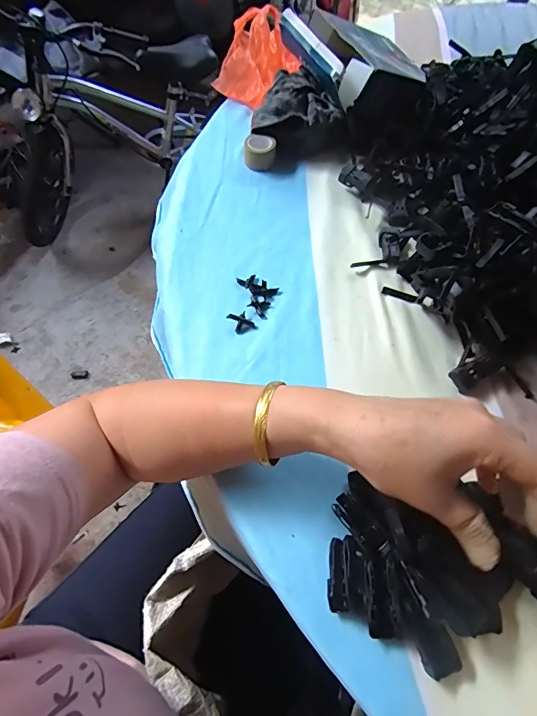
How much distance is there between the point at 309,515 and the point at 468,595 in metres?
0.111

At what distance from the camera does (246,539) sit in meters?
0.309

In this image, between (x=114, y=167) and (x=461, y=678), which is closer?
(x=461, y=678)

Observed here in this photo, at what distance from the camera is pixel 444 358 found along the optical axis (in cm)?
38.0

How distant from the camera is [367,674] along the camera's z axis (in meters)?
0.264

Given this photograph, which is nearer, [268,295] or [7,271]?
[268,295]

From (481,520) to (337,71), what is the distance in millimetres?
457

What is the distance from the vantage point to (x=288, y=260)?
437mm

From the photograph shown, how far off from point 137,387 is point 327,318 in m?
0.184

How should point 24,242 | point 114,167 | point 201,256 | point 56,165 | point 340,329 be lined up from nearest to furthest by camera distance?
point 340,329 → point 201,256 → point 56,165 → point 24,242 → point 114,167

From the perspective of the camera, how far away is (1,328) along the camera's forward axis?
142.1 cm

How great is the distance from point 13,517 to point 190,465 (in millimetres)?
108

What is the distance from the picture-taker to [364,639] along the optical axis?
27.3 cm

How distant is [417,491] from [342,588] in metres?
0.098

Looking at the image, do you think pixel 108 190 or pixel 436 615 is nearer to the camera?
pixel 436 615

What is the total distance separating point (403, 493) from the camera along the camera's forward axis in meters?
0.229

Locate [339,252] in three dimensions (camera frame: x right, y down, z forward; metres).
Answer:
(0.075, -0.111, 0.443)

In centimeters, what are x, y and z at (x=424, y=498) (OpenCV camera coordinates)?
(8.3, 7.5, 22.6)

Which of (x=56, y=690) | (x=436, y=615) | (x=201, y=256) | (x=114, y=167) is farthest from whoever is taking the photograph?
(x=114, y=167)

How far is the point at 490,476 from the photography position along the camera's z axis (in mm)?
266

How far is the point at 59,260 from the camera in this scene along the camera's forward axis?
5.199ft

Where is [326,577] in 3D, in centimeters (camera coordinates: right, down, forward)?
(3.9, 15.0, 29.0)

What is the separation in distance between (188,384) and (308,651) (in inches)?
18.17
